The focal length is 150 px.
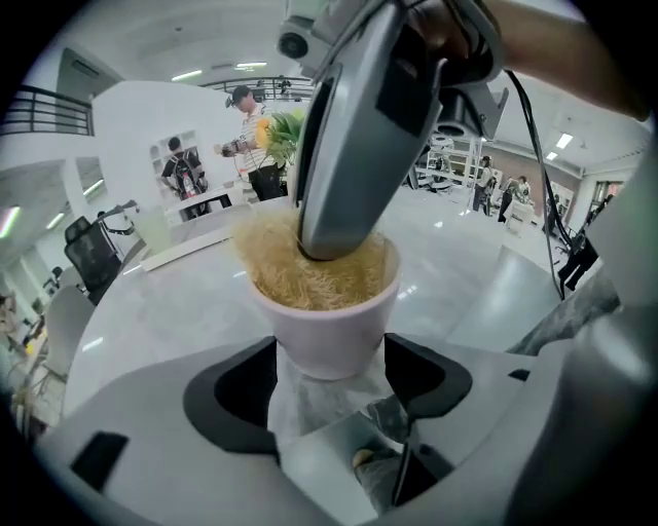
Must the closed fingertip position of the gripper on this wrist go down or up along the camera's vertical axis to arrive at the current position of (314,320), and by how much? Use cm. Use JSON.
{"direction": "up", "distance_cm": 3.1}

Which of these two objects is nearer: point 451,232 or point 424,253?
point 424,253

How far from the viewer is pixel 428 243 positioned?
0.851ft

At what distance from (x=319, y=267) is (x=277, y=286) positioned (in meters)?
0.03

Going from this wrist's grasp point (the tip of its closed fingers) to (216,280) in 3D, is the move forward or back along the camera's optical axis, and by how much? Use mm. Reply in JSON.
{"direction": "forward", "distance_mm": 96}

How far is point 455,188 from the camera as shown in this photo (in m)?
2.15

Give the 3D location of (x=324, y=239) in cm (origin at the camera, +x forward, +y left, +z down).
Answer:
(7.1, 0.3, -1.0)

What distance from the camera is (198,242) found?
0.28m

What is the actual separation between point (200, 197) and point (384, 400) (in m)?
1.49

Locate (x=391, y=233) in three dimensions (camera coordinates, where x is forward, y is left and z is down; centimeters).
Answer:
(29.5, -11.9, -5.5)

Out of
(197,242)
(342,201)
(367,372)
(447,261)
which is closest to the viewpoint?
(342,201)

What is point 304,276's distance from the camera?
77 millimetres

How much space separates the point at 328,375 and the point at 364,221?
10.3 cm

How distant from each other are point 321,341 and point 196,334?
0.17 meters

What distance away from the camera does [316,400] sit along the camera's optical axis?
0.309 ft

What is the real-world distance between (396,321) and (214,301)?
0.22m

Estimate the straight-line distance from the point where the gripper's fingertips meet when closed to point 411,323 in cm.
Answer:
8.2

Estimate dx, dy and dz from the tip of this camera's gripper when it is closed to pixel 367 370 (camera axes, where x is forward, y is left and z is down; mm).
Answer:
(1, -22, 37)

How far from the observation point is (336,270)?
8.6 centimetres

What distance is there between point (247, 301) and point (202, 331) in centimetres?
6.5

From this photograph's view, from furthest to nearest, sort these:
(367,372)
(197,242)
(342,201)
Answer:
(197,242)
(367,372)
(342,201)

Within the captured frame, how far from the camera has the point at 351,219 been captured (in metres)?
0.07

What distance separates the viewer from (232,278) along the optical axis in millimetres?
209

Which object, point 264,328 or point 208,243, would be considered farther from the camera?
point 208,243

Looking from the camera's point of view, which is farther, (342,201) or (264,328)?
(264,328)

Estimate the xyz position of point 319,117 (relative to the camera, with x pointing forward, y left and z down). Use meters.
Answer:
(0.089, 0.009, -0.104)

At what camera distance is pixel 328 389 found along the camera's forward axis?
100mm
